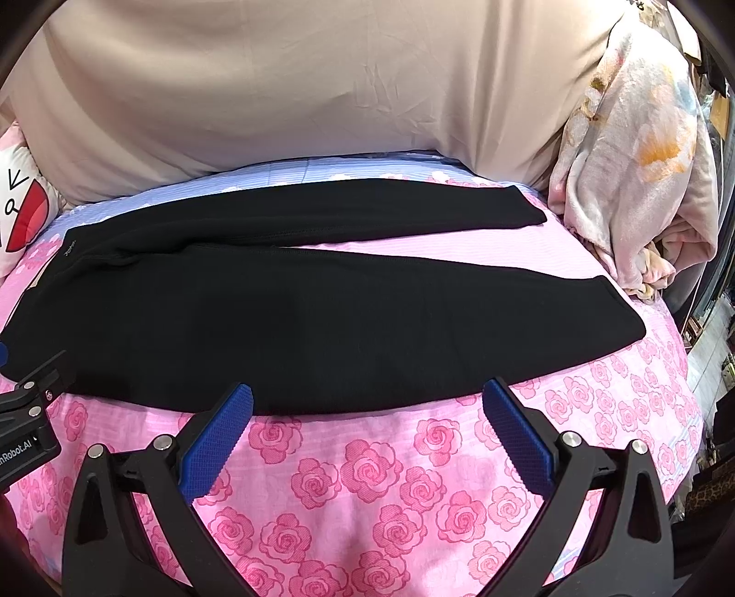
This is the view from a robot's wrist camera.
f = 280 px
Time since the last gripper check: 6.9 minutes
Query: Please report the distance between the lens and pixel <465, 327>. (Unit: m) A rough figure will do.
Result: About 0.25 m from the camera.
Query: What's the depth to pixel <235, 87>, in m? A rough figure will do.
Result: Its depth is about 0.32 m.
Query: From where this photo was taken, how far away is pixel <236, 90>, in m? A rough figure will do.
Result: Looks like 0.32 m.
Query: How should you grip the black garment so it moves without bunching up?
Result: Pinch it gently by the edges
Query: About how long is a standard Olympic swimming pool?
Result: 50 metres
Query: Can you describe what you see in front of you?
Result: A pair of black pants lies on a bed covered in pink fabric with a rose pattern. Behind it is a large beige cushion or padded surface, with a soft, pale patterned blanket bunched up on the right. Two dark gripper fingers with blue pads reach in from the bottom of the view.
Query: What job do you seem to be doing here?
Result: I seem to be handling a pair of black pants laid on a bed, probably to fold them.
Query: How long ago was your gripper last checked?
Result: 6.9 minutes ago
